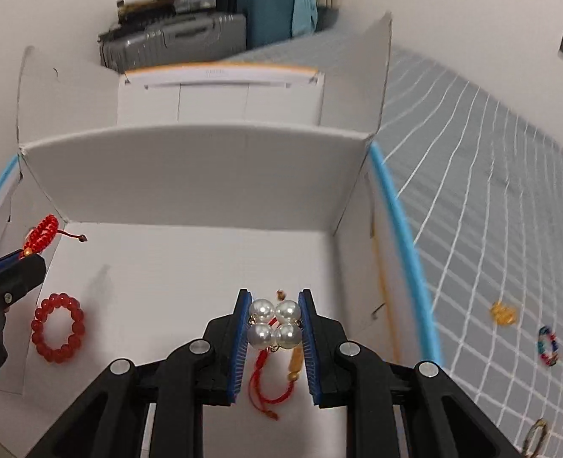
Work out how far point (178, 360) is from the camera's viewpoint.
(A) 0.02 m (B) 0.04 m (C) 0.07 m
C
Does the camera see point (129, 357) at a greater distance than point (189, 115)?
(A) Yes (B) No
B
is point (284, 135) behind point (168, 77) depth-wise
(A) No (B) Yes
A
